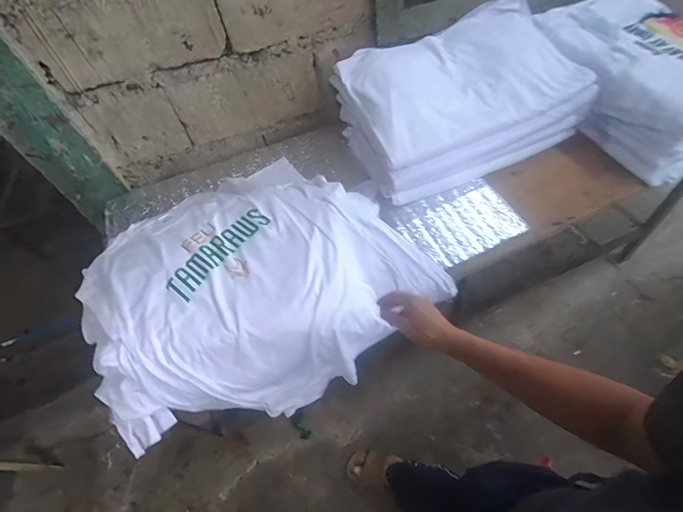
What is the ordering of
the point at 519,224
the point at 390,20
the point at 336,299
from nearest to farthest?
the point at 336,299 → the point at 519,224 → the point at 390,20

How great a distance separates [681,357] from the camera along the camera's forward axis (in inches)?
47.14

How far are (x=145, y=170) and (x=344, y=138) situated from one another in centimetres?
59.0

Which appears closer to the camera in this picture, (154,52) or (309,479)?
(154,52)

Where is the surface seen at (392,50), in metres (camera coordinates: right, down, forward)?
(0.134, -0.541, 0.943)

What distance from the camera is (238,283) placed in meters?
0.760

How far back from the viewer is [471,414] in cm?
122.2

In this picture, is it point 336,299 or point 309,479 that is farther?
point 309,479

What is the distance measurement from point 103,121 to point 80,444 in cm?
113.9

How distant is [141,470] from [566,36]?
1.876 m

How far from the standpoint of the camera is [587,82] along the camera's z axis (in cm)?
87.7

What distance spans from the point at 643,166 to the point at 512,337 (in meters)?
0.703

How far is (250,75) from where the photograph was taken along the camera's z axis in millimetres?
973

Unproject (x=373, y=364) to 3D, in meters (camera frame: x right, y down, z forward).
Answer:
(0.115, 0.383, 1.309)

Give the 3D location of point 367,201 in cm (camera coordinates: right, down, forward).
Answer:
(6.2, -13.0, 86.0)

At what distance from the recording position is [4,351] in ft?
5.216

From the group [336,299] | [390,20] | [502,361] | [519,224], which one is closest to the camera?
[502,361]

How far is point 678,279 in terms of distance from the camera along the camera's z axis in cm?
132.0

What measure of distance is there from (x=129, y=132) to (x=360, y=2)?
2.287ft

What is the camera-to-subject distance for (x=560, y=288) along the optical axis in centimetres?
136.9

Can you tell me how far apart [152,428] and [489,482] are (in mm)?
598

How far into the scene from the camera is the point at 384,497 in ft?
3.679

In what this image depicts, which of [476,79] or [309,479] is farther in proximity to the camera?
[309,479]
